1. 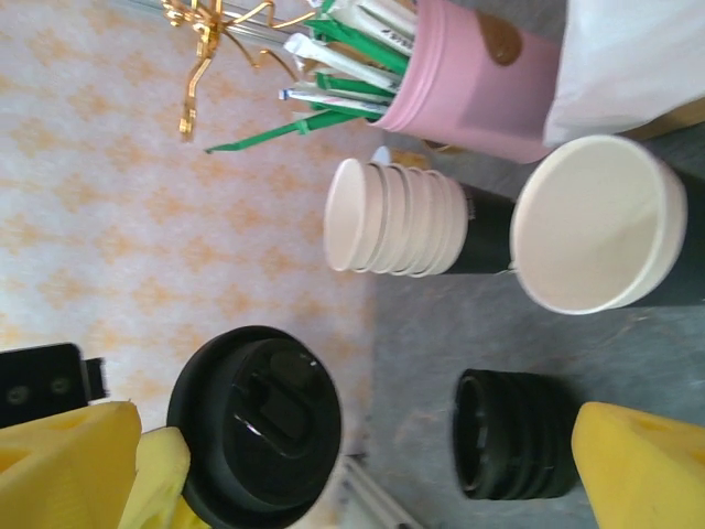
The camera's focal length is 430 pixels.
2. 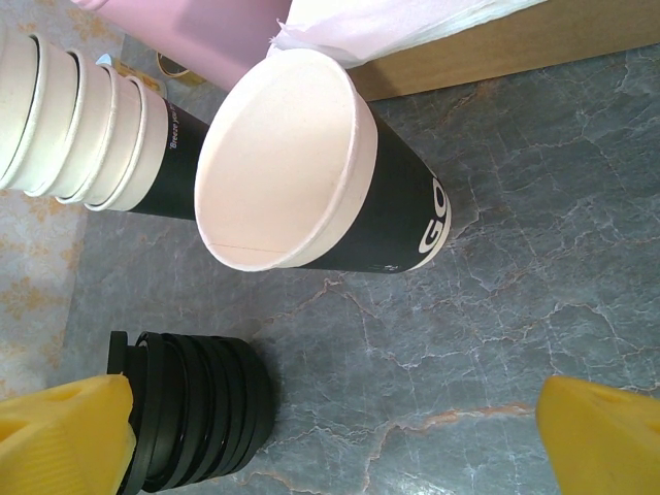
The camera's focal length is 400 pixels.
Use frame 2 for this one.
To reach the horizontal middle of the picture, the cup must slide right.
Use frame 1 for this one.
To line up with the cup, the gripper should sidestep right.
